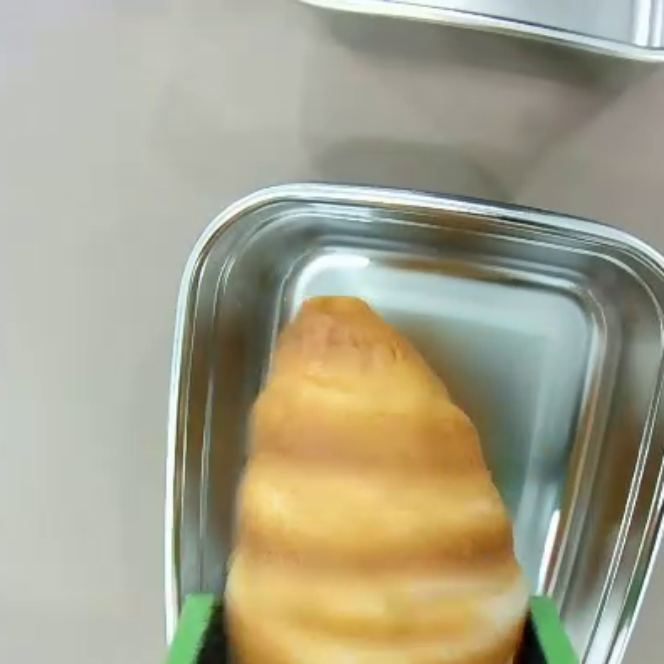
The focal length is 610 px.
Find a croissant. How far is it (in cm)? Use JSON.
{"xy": [375, 574], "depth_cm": 10.9}
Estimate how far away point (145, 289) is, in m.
0.20
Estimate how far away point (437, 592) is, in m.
0.11
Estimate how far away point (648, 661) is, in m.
0.21
